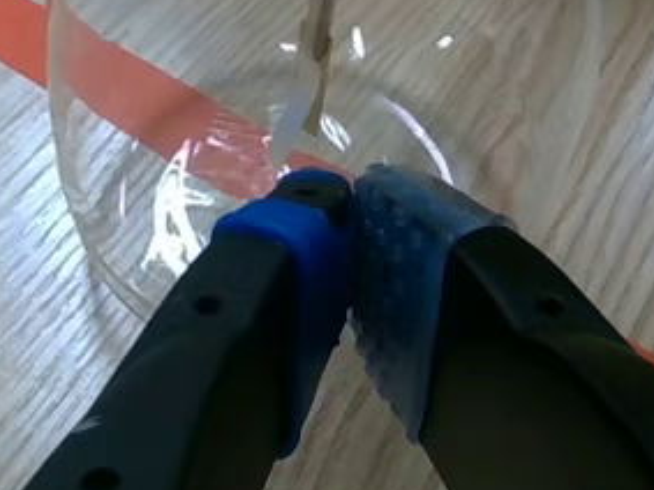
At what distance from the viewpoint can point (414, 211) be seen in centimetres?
10.7

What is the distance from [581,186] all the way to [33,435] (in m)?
0.130

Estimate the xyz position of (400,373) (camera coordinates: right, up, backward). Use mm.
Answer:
(9, -16, -115)

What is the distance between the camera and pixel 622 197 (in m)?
0.212

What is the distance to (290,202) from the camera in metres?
0.111

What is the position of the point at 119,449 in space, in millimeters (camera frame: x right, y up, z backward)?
(-16, -16, -71)

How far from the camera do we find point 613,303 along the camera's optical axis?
0.197 m

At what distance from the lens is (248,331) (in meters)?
0.086

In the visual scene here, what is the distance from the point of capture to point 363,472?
17.3 centimetres

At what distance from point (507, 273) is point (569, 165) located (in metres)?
0.127

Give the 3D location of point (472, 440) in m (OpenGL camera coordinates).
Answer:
(0.015, -0.021, -0.100)

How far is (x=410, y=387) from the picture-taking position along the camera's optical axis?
0.368ft

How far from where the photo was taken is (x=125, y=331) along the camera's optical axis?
0.180 metres

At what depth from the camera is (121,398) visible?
0.076m
